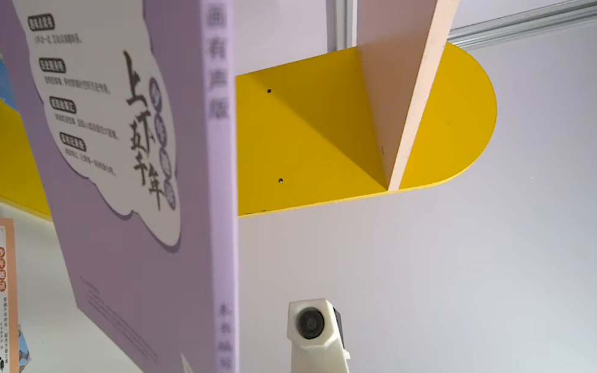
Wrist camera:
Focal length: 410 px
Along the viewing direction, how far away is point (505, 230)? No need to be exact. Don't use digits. Eight hundred twenty-nine millimetres.
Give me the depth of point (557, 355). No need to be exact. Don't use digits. Seven hundred sixty-five millimetres.
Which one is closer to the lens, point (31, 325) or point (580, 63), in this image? Point (31, 325).
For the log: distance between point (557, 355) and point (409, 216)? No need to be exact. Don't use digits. Three hundred six millimetres.
